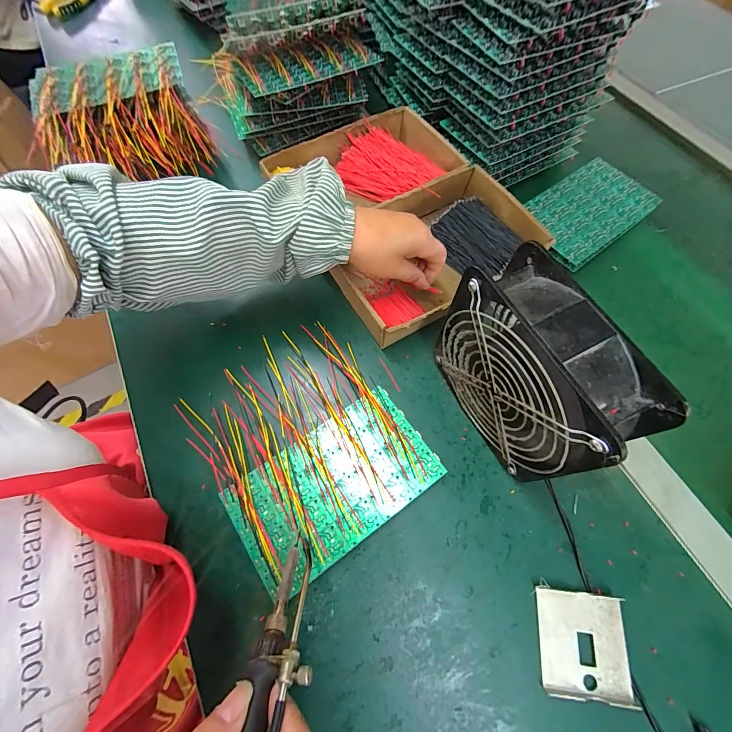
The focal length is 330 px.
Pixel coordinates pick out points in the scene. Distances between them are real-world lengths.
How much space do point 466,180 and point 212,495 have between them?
0.47 m

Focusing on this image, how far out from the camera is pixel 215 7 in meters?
0.60

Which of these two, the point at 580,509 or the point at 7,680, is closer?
the point at 7,680

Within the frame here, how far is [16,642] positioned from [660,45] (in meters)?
1.31

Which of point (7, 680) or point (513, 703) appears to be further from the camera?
point (513, 703)

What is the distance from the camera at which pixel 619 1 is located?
329 millimetres

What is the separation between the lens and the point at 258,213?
0.899 feet

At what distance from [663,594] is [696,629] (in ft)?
0.10

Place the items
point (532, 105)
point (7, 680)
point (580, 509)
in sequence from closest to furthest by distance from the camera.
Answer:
point (7, 680)
point (580, 509)
point (532, 105)

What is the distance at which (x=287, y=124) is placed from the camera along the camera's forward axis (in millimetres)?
471

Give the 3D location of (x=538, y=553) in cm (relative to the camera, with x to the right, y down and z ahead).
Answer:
(15.0, 16.2, 29.0)

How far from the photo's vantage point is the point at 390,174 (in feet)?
1.46

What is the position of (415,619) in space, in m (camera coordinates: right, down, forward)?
(0.040, 0.206, 0.271)

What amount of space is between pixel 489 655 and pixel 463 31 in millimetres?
618

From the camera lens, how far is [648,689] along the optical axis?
25.5 cm

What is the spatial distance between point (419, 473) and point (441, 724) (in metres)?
0.18

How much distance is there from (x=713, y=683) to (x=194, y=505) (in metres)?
0.44

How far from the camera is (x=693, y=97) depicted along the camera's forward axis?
59.6 cm

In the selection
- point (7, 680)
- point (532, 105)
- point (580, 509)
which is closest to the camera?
point (7, 680)

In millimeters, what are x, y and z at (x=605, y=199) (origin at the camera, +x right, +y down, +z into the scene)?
(315, -219, 441)

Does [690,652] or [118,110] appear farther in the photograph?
[118,110]

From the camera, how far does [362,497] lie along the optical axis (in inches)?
11.61

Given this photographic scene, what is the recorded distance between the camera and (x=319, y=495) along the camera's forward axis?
0.30 m
